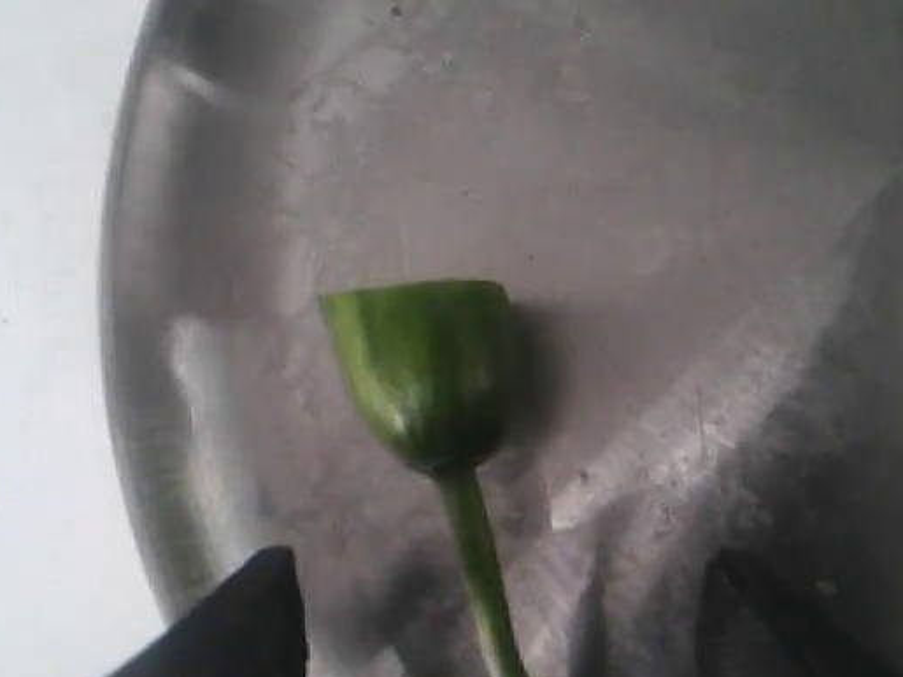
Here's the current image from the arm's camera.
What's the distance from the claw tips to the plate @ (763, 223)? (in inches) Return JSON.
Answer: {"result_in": 2.8}
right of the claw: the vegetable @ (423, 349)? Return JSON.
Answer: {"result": false}
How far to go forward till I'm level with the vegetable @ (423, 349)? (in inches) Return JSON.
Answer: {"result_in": 0.5}
